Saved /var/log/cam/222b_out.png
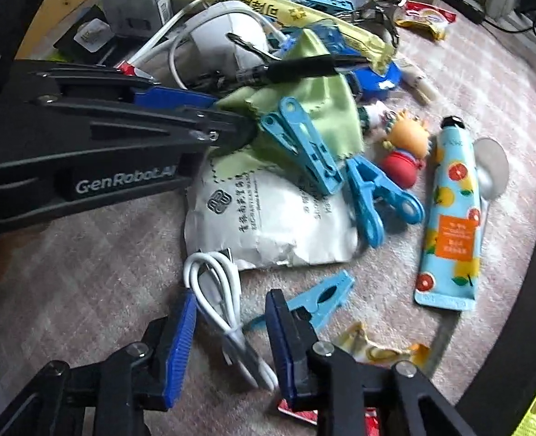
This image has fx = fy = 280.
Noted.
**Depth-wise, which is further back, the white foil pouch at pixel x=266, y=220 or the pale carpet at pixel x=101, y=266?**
The pale carpet

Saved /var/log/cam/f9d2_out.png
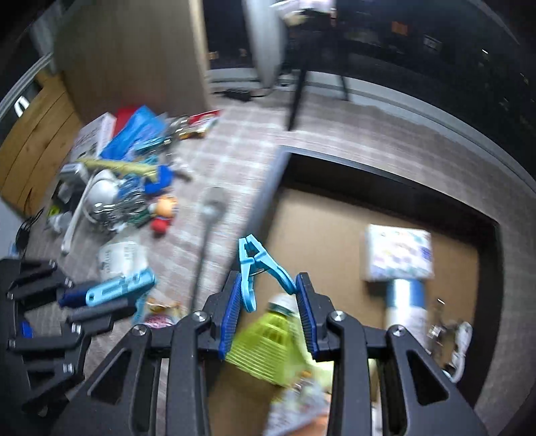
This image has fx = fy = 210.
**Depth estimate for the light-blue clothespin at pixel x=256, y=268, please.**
12.7 centimetres

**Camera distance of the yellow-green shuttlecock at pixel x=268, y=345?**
15.6 centimetres

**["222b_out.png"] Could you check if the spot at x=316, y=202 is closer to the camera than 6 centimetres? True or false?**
False

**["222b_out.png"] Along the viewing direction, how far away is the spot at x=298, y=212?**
14.1 centimetres

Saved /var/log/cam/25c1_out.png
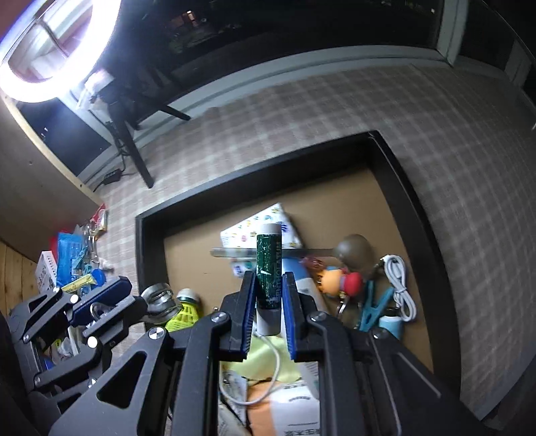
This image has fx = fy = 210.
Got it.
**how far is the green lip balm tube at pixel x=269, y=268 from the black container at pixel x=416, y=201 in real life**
15.7 centimetres

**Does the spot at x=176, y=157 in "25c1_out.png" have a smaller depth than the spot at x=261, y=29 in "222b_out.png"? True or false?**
False

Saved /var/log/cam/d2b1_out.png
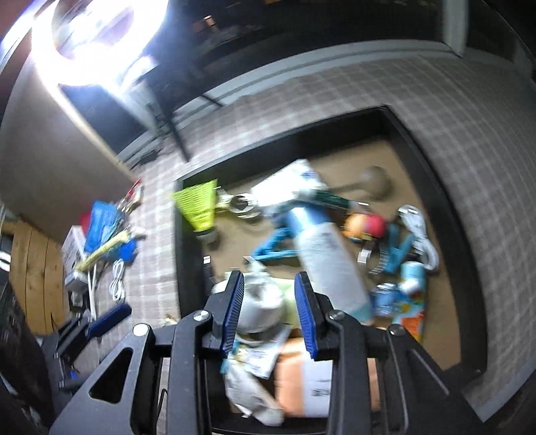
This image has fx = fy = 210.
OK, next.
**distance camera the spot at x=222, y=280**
26.0 centimetres

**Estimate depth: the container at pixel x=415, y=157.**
18.3 centimetres

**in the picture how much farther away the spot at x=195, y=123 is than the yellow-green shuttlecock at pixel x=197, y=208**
15.4 centimetres

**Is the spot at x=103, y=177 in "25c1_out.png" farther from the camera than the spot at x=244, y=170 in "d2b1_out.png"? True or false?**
True

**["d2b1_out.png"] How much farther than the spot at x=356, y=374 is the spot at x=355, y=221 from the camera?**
16.4 centimetres

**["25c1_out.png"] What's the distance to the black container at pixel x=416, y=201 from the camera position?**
16.3 centimetres

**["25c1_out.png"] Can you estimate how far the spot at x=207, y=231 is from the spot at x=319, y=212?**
14.0 centimetres

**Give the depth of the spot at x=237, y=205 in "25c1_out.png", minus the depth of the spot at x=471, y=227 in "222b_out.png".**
13.1 centimetres

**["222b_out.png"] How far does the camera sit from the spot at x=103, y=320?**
15.3 centimetres

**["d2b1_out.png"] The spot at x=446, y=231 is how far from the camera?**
15.6 centimetres

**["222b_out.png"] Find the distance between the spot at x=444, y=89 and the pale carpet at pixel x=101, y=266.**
28.6 centimetres

